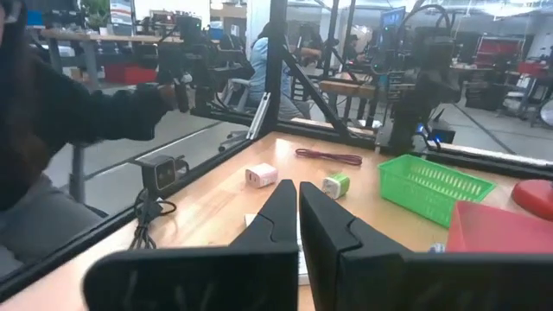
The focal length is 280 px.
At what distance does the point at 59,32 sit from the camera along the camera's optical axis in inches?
111.45

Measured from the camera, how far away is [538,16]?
3160mm

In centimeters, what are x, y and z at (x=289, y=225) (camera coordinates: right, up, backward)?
(0.3, -1.8, -7.2)

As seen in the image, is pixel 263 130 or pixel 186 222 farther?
pixel 263 130

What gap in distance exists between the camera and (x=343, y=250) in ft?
0.20

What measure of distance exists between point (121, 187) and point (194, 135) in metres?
1.33

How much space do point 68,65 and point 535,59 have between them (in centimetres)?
533.5

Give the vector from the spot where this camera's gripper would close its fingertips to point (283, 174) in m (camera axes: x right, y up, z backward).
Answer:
(0.005, -0.020, -0.443)

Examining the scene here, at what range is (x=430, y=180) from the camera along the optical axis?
51.4cm

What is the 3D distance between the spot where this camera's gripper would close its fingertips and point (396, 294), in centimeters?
6.8

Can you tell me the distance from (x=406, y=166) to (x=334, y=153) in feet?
0.59

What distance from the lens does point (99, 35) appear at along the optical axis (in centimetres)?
297.4

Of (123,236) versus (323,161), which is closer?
(123,236)

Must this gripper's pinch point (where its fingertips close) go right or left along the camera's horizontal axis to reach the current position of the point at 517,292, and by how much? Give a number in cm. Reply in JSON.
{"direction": "right", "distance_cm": 2.2}

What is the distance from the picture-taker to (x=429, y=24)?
1.901ft

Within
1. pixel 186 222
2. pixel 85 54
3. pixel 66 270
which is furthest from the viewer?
pixel 85 54

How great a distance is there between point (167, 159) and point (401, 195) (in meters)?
0.38

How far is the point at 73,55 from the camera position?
3.05 m

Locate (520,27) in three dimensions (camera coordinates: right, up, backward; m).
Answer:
(2.840, 1.486, -3.235)

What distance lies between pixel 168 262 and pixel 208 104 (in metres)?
0.89

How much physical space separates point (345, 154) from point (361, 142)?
7.9 cm

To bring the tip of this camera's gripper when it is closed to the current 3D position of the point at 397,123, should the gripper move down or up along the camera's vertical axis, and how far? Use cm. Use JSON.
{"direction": "up", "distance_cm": 9.8}

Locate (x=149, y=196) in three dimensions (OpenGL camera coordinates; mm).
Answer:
(-193, -63, -426)

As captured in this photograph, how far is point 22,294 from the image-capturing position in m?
0.27

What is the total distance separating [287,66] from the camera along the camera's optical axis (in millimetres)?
768

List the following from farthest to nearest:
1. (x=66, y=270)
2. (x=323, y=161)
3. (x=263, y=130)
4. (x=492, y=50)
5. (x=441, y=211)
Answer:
(x=492, y=50), (x=263, y=130), (x=323, y=161), (x=441, y=211), (x=66, y=270)

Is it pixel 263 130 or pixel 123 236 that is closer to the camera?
pixel 123 236
